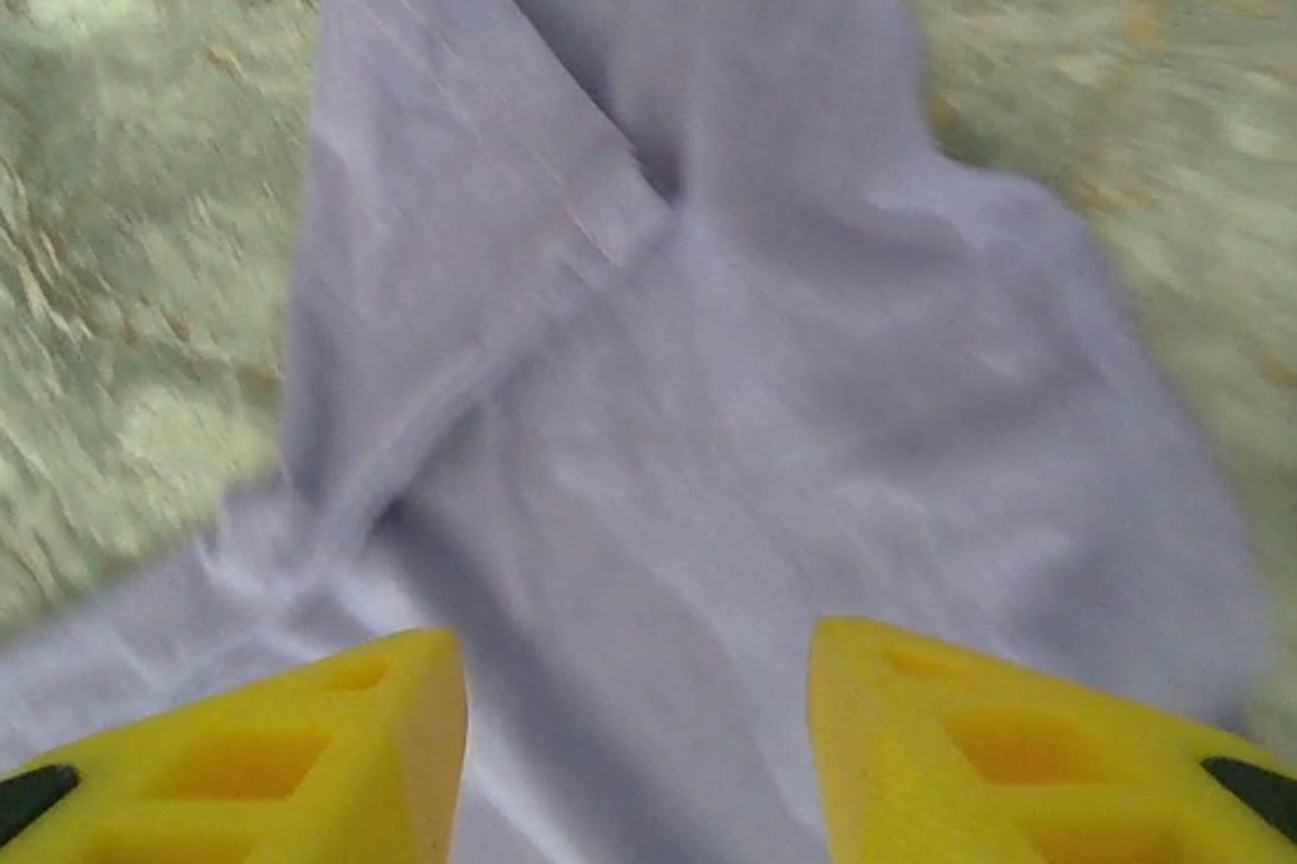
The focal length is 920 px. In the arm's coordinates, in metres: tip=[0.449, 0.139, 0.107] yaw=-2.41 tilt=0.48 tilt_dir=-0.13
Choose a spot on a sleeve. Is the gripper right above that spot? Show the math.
Sleeve: at (460, 177)
Where the gripper would land: (778, 471)
Error right in the picture: about -0.065 m
Error up in the picture: about 0.057 m
Picture right, in the arm's axes = (cos(yaw), sin(yaw)) = (cos(-2.41), sin(-2.41)) = (-0.744, -0.668)
Picture up, in the arm's axes = (-sin(yaw), cos(yaw)) = (0.668, -0.744)
Move = error right * picture right + error up * picture up = -0.065 * (-0.744, -0.668) + 0.057 * (0.668, -0.744) = (0.086, 0.001) m
New position = tip + move = (0.449, 0.139) + (0.086, 0.001) = (0.535, 0.140) m
Distance to move = sqrt(0.086^2 + 0.001^2) = 0.086 m
Lined up (within 0.02 m)? 0.086 >= 0.02, so no
